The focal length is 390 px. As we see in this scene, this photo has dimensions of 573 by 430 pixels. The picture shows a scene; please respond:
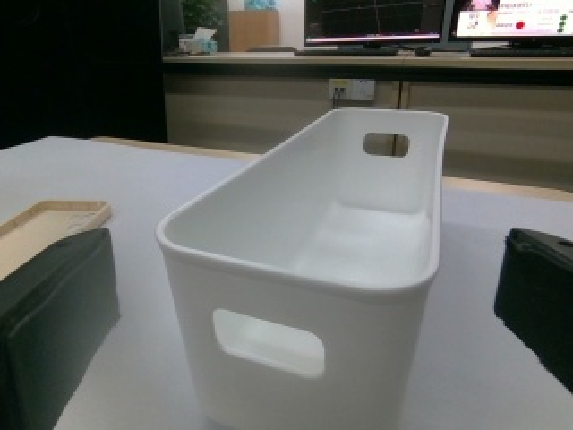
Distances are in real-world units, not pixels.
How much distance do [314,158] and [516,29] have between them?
5.179ft

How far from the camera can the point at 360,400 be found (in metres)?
0.133

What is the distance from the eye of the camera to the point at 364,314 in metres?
0.116

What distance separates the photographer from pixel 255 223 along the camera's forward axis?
225 mm

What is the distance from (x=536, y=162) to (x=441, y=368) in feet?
4.692

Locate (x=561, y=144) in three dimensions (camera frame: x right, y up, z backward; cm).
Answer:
(92.1, 23.8, -133.5)

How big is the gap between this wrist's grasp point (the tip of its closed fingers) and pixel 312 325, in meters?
0.031

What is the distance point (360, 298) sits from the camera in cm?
11.3

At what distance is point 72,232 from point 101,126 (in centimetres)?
141.4

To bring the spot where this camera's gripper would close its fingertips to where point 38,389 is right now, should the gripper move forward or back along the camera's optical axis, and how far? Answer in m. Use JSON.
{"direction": "back", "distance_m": 0.050}

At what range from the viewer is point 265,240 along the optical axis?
0.807ft

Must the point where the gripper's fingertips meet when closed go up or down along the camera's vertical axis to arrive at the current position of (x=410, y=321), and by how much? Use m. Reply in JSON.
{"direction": "down", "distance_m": 0.026}

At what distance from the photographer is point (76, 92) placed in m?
1.576

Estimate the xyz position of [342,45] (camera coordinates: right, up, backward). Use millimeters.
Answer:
(256, 770, -1776)

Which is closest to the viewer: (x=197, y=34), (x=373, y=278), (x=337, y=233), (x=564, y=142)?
(x=373, y=278)

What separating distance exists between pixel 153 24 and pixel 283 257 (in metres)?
1.324

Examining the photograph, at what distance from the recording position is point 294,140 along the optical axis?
0.870 feet

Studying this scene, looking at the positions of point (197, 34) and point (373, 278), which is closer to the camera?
point (373, 278)

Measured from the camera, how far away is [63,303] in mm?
68

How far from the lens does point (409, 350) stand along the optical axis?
0.127 metres

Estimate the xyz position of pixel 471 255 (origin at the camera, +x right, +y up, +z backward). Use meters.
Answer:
(0.149, -0.032, -0.318)

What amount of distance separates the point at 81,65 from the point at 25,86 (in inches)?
8.76

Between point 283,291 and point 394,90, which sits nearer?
point 283,291

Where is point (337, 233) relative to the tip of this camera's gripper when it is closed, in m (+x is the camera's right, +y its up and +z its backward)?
(0.040, -0.010, -0.230)

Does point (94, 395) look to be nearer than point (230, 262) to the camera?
No

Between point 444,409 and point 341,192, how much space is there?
23.0 cm

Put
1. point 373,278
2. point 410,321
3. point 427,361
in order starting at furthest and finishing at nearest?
point 373,278, point 427,361, point 410,321
